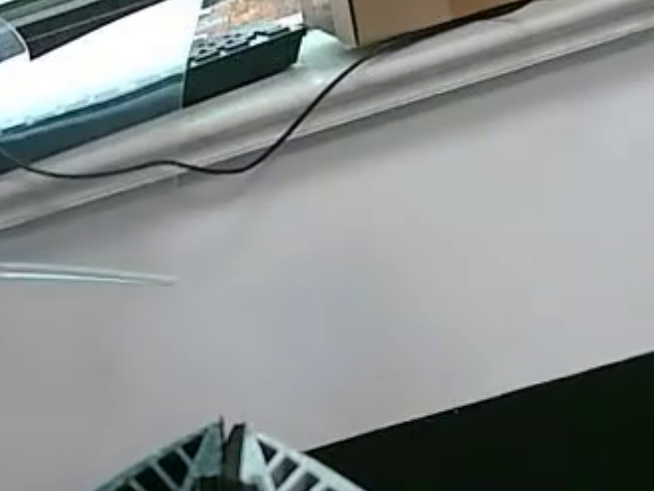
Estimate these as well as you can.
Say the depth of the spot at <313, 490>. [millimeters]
Looks like 114 mm.
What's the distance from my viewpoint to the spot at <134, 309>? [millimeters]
The spot at <134, 309> sits about 618 mm away.
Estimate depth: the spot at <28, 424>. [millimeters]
I'd estimate 636 mm.
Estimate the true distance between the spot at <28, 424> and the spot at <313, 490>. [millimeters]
Roughly 572 mm in a straight line.
